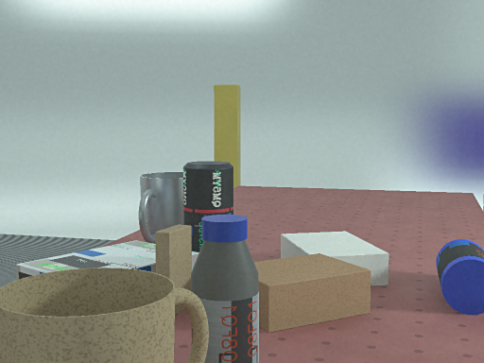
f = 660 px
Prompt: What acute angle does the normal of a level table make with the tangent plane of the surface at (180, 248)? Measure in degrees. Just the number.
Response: 0

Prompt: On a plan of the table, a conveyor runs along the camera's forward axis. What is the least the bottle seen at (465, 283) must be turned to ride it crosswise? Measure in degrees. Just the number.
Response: 77

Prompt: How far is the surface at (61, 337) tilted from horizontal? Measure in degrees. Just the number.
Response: 89

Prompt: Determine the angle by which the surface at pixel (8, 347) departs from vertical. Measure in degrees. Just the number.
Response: 2

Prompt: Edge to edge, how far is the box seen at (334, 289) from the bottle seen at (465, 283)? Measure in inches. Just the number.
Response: 3

